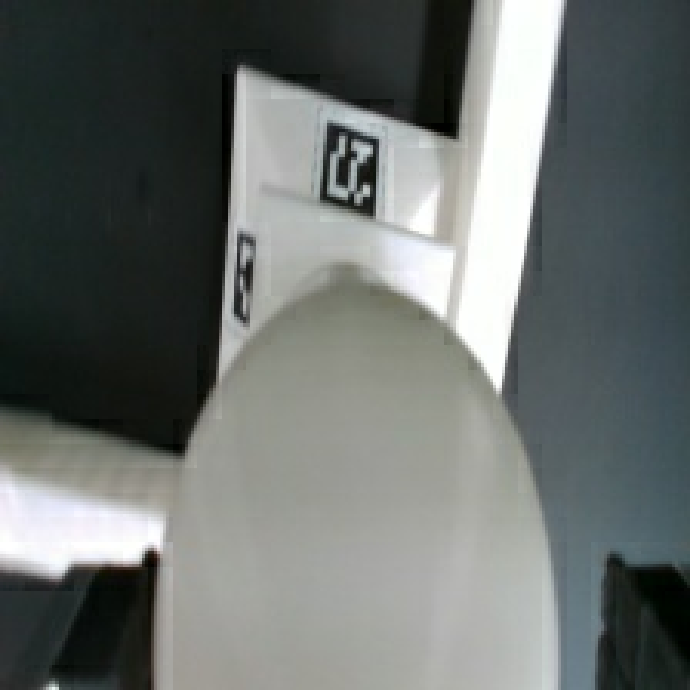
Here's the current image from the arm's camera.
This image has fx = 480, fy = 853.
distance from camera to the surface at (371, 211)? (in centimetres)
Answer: 18.2
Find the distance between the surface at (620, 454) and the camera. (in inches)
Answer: 8.8
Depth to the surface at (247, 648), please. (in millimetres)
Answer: 73
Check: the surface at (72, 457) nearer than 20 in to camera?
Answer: Yes.
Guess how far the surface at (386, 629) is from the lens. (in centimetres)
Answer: 7.3
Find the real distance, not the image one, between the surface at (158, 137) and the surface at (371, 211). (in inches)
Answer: 3.2
